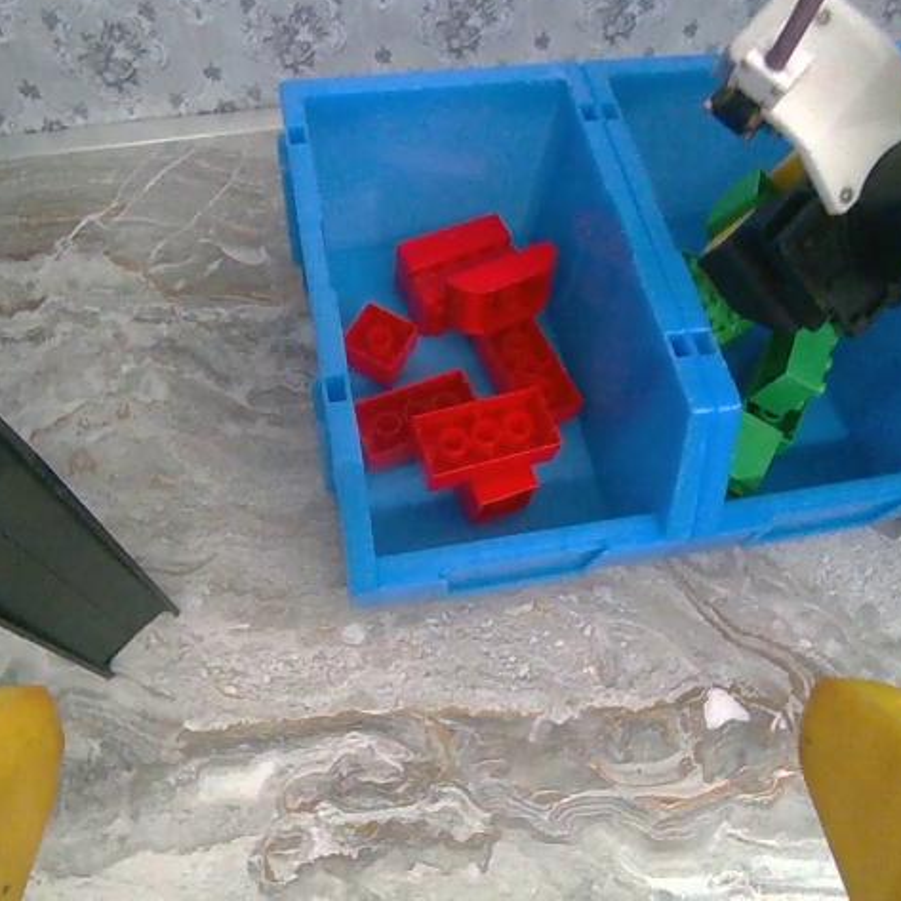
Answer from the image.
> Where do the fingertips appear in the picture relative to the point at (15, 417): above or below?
below
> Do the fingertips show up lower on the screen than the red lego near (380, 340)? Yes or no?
yes
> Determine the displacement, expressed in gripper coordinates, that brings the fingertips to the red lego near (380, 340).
25mm left, then 52mm down, then 321mm forward
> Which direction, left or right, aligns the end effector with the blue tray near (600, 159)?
right
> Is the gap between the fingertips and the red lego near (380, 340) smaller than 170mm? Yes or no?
no
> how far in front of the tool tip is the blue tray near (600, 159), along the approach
305mm
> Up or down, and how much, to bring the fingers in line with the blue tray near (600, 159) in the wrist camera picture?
42mm up
